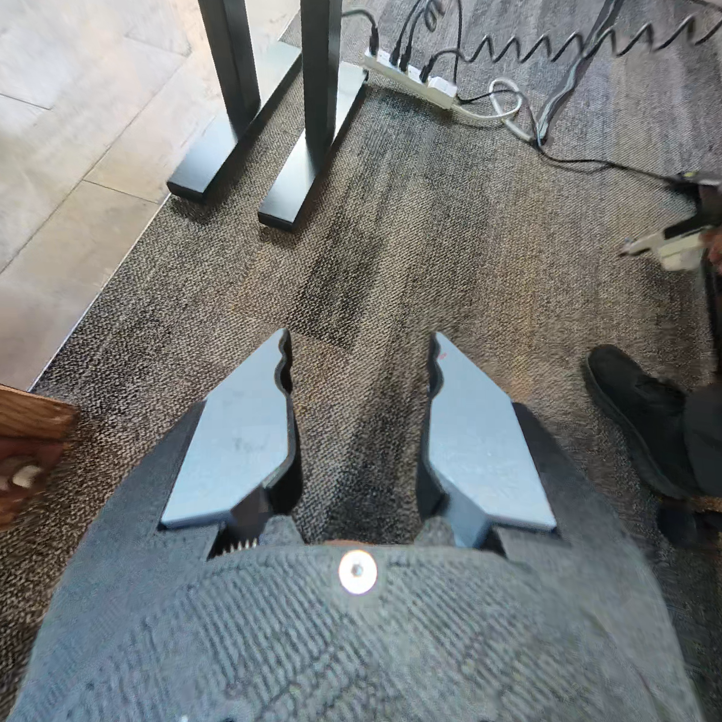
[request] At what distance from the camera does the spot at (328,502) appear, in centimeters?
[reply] Approximately 49.1 cm.
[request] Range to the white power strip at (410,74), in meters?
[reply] Approximately 0.798 m.
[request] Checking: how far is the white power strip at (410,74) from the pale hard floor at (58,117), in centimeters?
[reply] Approximately 82.8 cm.
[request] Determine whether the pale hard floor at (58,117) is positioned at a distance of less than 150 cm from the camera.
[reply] Yes.
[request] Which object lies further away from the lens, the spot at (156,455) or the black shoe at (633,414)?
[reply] The black shoe at (633,414).
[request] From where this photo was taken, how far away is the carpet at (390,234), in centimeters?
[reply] Approximately 67.9 cm.
